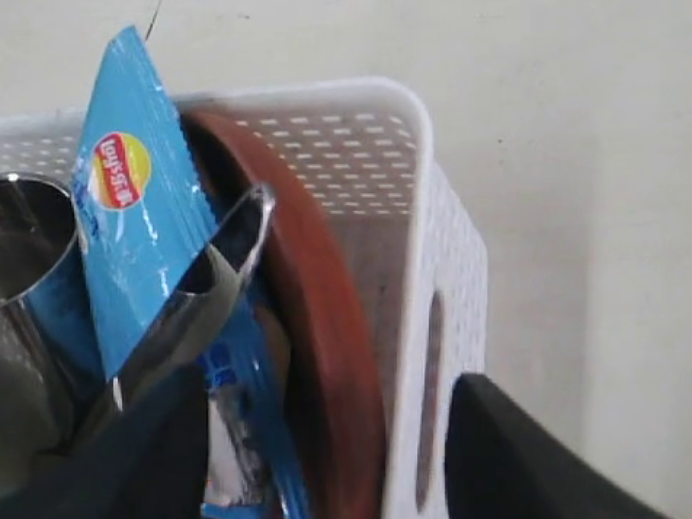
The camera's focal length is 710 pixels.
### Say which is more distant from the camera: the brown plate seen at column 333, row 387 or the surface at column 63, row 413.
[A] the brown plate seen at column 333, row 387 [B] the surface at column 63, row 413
B

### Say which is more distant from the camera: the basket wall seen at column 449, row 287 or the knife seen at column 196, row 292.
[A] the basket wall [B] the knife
A

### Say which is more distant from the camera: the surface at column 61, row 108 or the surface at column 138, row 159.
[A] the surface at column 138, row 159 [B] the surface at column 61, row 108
B

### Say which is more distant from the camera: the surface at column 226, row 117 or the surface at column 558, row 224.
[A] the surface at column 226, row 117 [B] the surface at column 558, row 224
B

